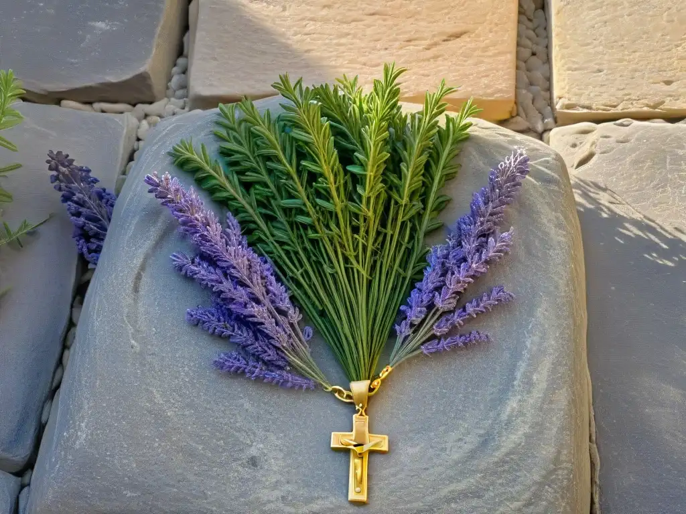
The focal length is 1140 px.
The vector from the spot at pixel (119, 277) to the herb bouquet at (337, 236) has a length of 0.107 m.
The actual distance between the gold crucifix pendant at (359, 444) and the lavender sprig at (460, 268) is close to 0.094 m.
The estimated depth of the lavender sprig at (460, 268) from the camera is 0.531 m.
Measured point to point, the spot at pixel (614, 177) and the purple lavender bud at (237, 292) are 0.247 m apart.
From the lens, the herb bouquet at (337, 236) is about 0.547 m away.
